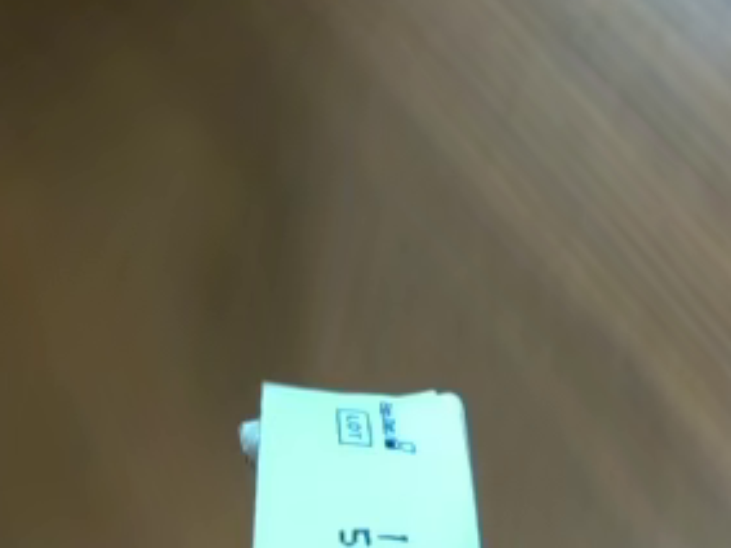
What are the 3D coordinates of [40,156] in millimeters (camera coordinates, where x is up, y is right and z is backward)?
(41, -114, -301)

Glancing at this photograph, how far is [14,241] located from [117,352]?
0.186 feet

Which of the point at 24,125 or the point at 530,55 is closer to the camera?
the point at 530,55

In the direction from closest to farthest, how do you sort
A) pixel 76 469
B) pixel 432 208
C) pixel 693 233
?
pixel 693 233 < pixel 432 208 < pixel 76 469

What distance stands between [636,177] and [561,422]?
0.248 feet

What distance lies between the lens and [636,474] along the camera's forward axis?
24.0cm

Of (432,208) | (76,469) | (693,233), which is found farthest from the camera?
(76,469)

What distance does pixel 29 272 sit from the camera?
29.9 centimetres

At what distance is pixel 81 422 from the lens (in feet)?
0.950

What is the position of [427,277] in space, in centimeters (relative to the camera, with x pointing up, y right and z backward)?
(-0.2, 2.0, -26.3)

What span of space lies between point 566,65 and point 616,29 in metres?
0.017

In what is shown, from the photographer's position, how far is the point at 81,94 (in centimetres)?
29.8

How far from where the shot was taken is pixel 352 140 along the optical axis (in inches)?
10.69

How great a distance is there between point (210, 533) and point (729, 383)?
0.557 feet

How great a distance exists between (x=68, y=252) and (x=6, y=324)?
0.116 feet

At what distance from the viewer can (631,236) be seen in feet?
0.804

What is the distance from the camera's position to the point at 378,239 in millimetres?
267

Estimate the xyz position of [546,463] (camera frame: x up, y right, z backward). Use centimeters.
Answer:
(-5.7, 5.5, -24.7)

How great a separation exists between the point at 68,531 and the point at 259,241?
0.122m

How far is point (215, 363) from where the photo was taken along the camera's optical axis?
278 millimetres

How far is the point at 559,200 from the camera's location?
253 mm

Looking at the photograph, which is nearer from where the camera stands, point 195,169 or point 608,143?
point 608,143
